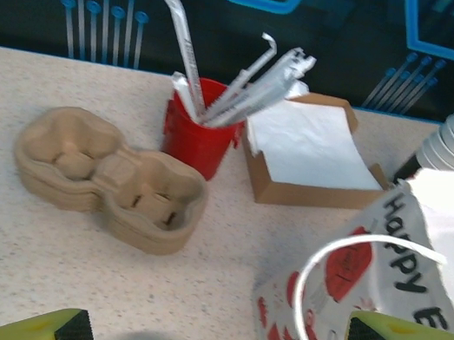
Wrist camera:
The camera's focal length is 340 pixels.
Measure how far the white handle at (x=345, y=242) is from the gripper's fingertips.
=> 13cm
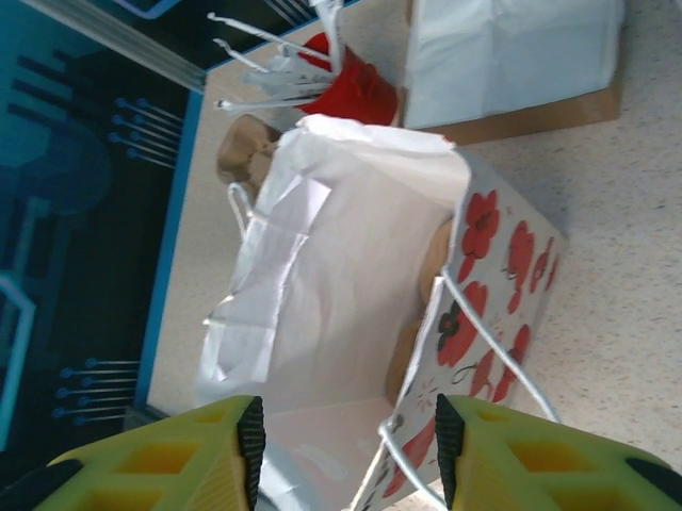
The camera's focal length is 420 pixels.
Measure how far the bag at (x=356, y=197) is from the gripper's fingertips.
=> 25cm
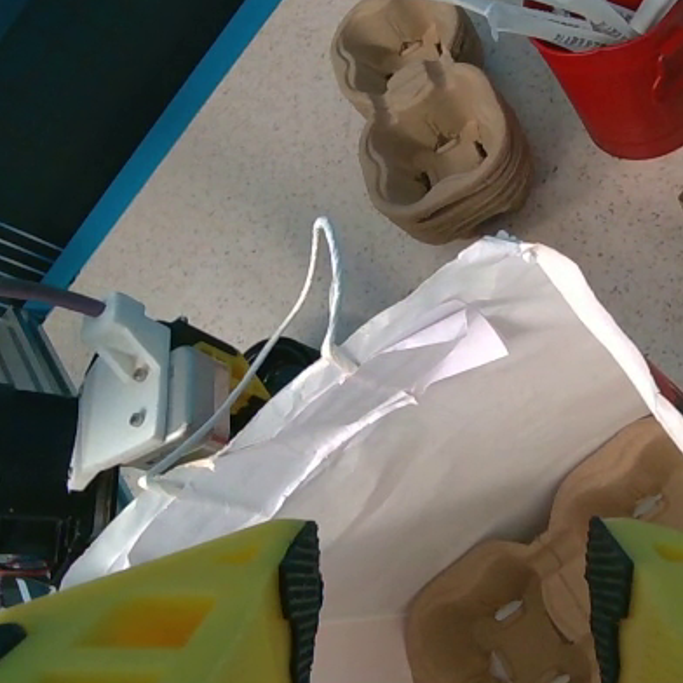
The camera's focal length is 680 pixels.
Measure how far the red container at (x=642, y=94) is from the gripper's fingertips.
=> 37cm
